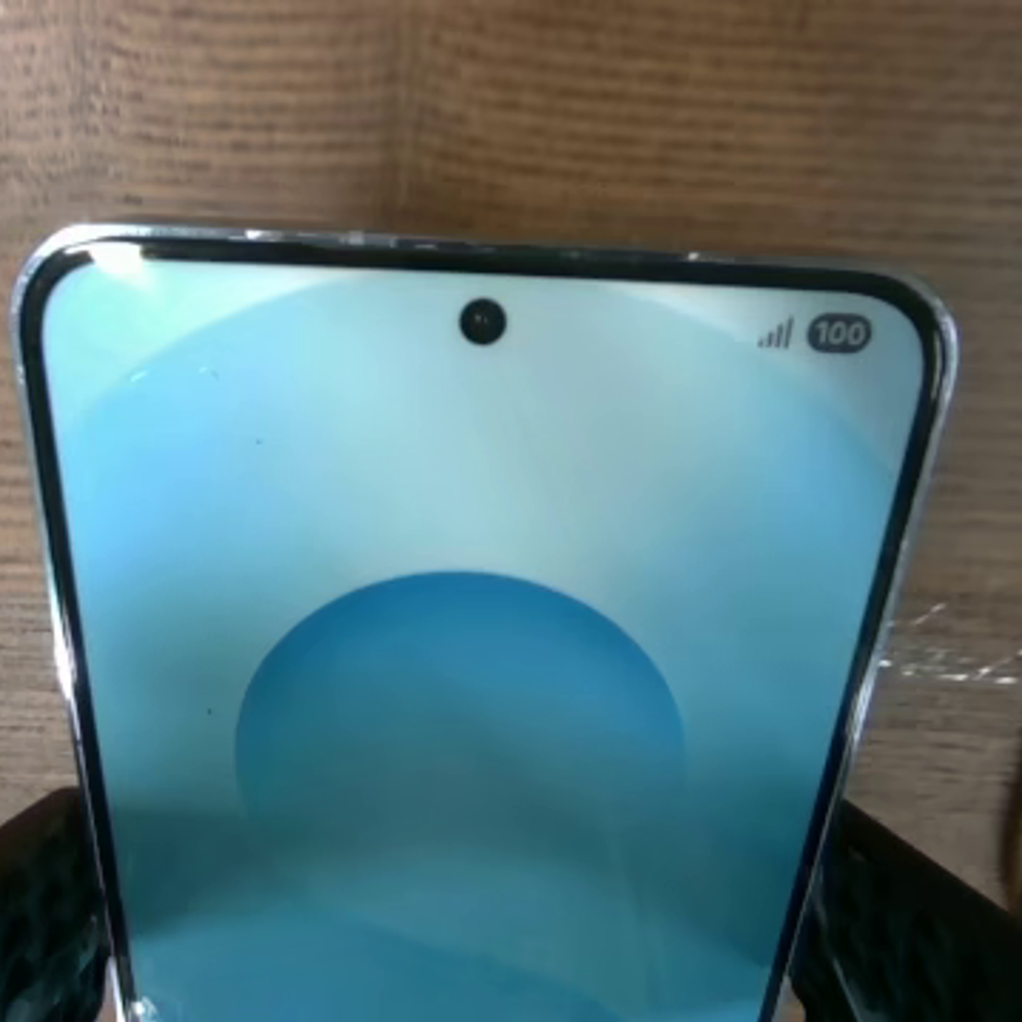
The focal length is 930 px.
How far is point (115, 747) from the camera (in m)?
0.081
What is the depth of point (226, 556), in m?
0.074
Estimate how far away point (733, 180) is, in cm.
10.8
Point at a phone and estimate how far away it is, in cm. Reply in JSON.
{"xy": [476, 493], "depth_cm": 7.1}
